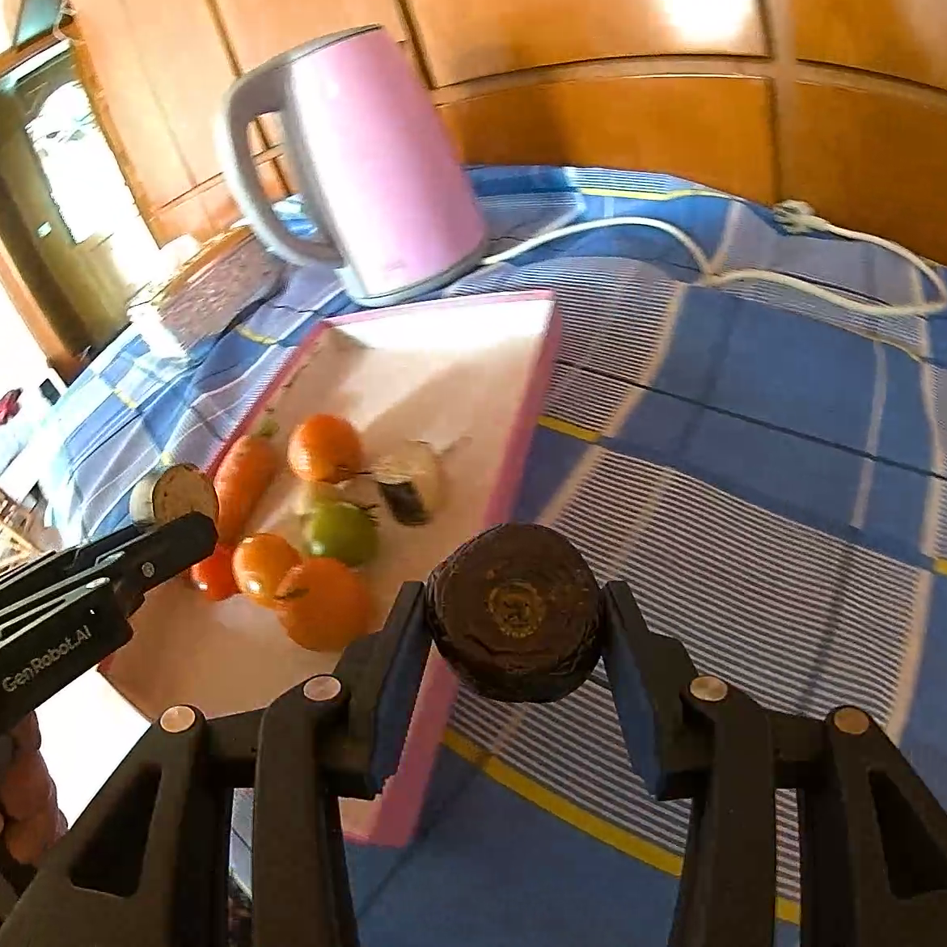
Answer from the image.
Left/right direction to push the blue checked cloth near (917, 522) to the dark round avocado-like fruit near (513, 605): left.
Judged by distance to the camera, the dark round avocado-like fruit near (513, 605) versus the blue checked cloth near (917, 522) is closer.
